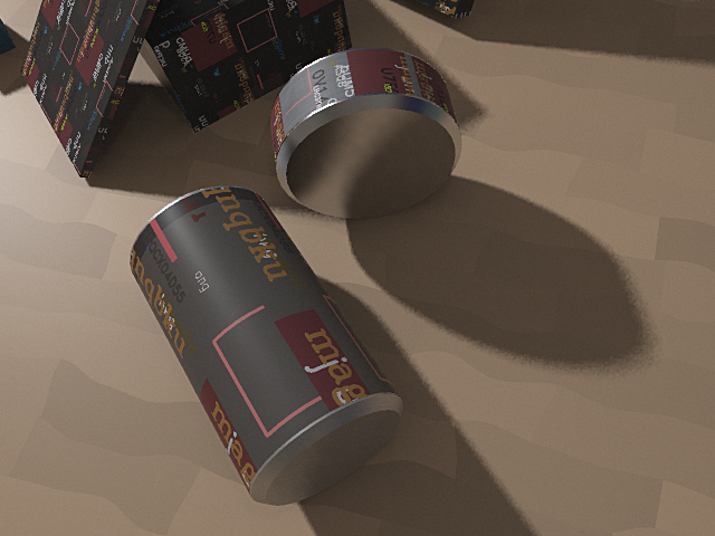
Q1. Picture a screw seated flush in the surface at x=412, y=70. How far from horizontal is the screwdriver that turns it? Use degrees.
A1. 53°.

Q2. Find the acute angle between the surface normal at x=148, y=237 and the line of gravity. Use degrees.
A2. 32°.

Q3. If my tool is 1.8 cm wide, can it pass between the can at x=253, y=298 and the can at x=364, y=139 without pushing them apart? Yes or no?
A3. No.

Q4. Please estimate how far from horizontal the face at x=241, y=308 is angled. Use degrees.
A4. 2°.

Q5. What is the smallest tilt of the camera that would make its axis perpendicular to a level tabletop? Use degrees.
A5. 30°.

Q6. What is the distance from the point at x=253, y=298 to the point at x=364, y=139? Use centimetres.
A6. 8.5 cm.

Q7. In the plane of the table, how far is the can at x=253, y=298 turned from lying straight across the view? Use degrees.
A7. 58°.

